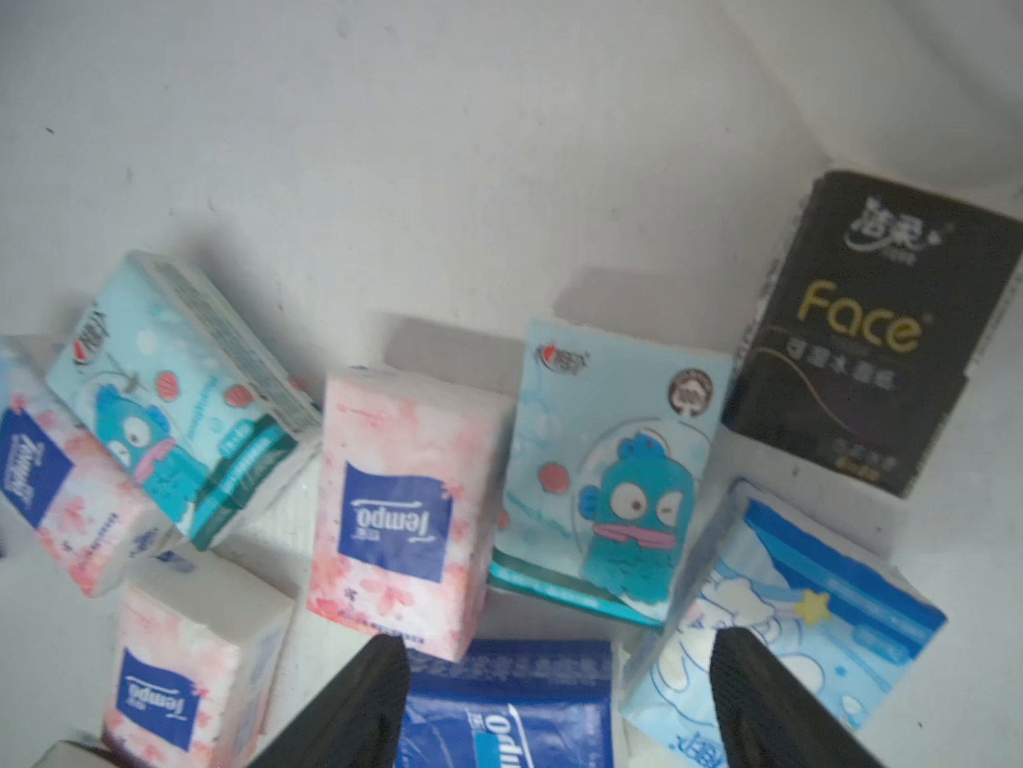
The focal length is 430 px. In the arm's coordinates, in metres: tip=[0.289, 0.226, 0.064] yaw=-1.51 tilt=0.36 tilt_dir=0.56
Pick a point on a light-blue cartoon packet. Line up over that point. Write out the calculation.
Light-blue cartoon packet: pixel (190, 404)
Spot straight below the gripper: (554, 589)
Gap right in the picture ≈ -0.102 m
Gap up in the picture ≈ 0.044 m
Picture right, in the arm's axes = (cos(yaw), sin(yaw)) = (cos(-1.51), sin(-1.51)) = (0.061, -0.998)
Picture up, in the arm's axes = (-sin(yaw), cos(yaw)) = (0.998, 0.061)
Move = gap right × picture right + gap up × picture up = -0.102 × (0.061, -0.998) + 0.044 × (0.998, 0.061) = (0.038, 0.104) m
New position = tip + move = (0.289, 0.226) + (0.038, 0.104) = (0.327, 0.330) m
Distance to move = √(0.038² + 0.104²) = 0.111 m
Lined up before moving (within 0.02 m)? 0.111 ≥ 0.02, so no
